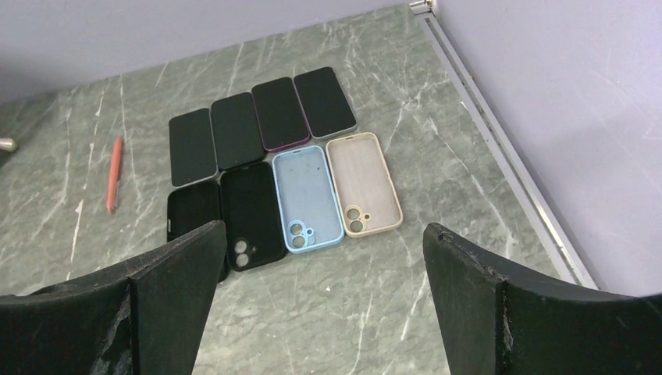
how far ahead along the gripper direction is the black phone @ column 193, row 168
(in cm) Number only. 26.0
My fingers vs the black phone @ column 193, row 168: how far apart, left to right? (in cm) Number only. Positive means right. -20.7
What is the depth gap between the gripper fingertips and the thin phone @ column 327, row 109, along the approach direction only? (in cm) Number only. 34.8
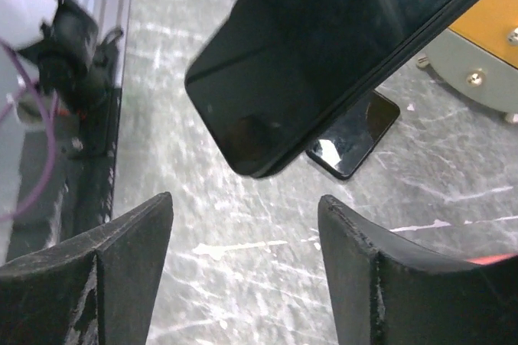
how far ahead along the gripper direction is the phone @ column 339, row 150
(in cm) Number only. 22.2
My fingers vs the phone @ column 339, row 150: how far apart, left to right? (in cm) Number only. Use signs: + is right. +11.6
